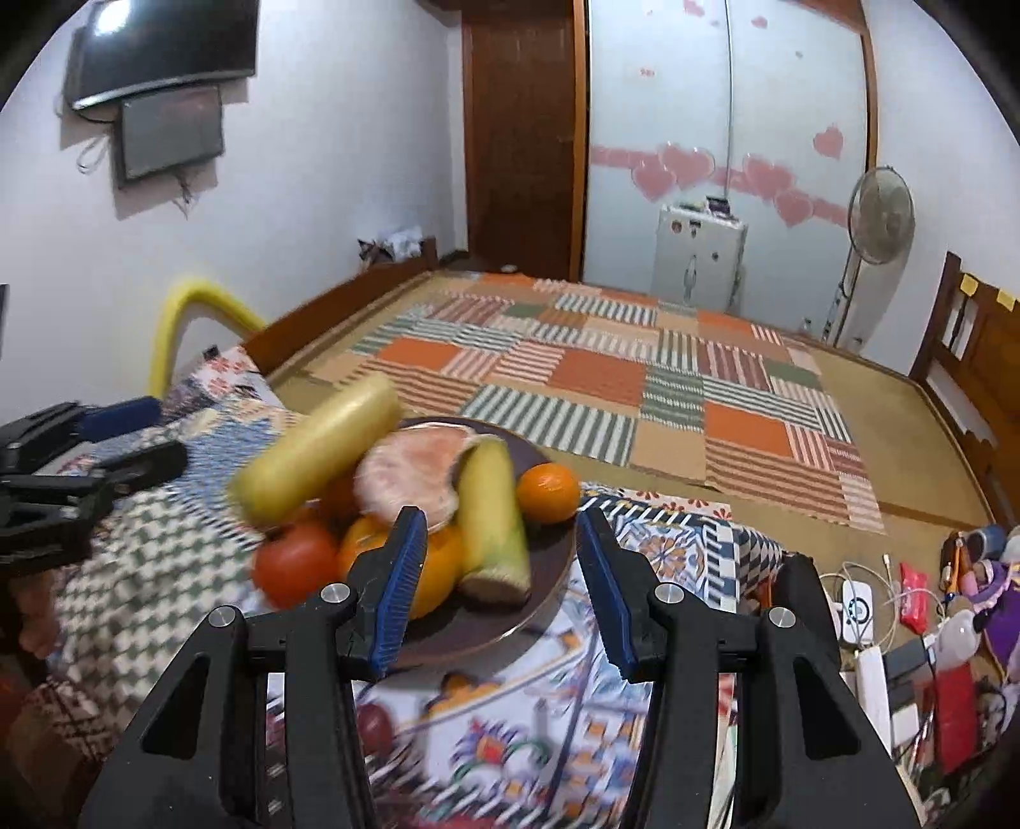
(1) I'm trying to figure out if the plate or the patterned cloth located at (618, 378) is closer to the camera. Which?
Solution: plate
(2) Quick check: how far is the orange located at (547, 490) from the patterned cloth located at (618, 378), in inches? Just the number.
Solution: 23.2
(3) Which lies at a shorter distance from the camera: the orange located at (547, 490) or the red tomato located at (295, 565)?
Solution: red tomato
